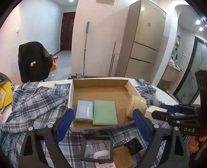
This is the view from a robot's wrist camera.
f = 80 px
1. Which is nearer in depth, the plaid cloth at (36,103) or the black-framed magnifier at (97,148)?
The black-framed magnifier.
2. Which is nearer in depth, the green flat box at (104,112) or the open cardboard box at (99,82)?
The green flat box.
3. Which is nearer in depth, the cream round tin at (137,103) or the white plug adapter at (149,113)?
The white plug adapter.
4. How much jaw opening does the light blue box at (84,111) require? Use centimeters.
5 cm.
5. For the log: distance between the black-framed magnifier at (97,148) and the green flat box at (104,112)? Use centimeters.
11 cm.
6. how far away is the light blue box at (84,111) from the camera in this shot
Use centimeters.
21 cm.
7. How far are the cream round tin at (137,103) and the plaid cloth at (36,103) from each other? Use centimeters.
32 cm.
